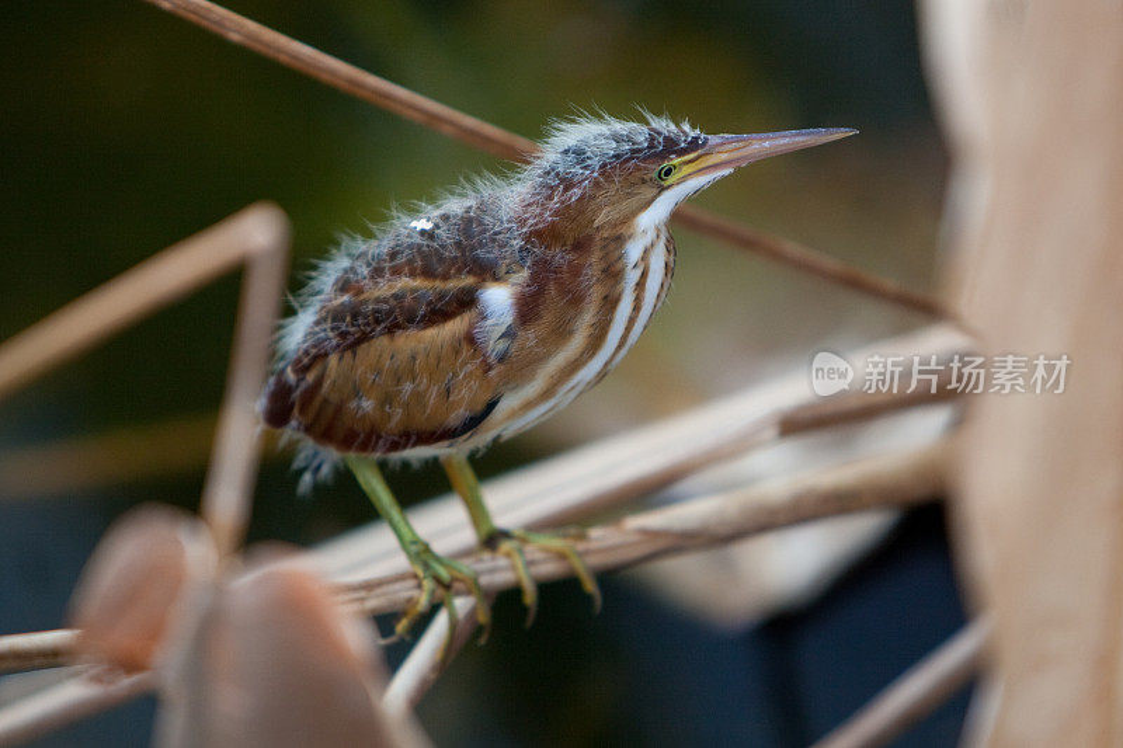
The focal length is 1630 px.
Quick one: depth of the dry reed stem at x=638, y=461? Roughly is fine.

Approximately 535mm

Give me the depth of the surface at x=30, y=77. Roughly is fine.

Approximately 429mm

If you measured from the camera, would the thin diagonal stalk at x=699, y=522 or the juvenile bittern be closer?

The juvenile bittern

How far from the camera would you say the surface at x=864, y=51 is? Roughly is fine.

Approximately 626mm

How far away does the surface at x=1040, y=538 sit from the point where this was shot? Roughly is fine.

Approximately 431mm

